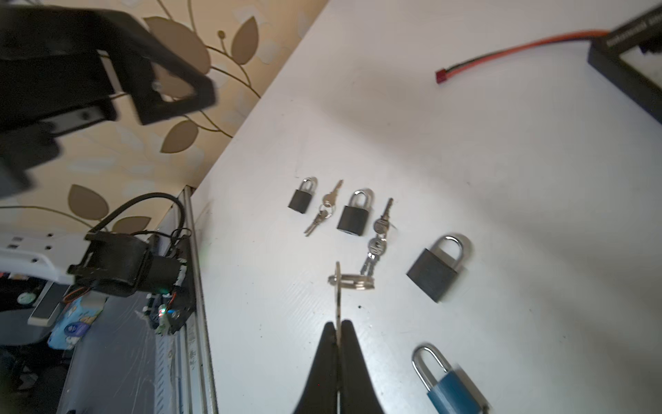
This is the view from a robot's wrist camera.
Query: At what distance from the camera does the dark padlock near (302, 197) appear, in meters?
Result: about 0.335 meters
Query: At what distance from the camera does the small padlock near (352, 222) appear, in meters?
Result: about 0.263 meters
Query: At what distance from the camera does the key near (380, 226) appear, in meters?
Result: about 0.248 meters
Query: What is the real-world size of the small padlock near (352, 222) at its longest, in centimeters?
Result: about 5.5 centimeters
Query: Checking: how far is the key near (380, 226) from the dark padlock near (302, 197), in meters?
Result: about 0.134 meters
